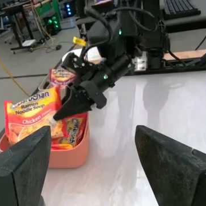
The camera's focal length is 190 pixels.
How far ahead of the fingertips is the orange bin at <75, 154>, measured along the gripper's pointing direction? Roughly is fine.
Around 9 in forward.
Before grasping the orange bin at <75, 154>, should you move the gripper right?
no
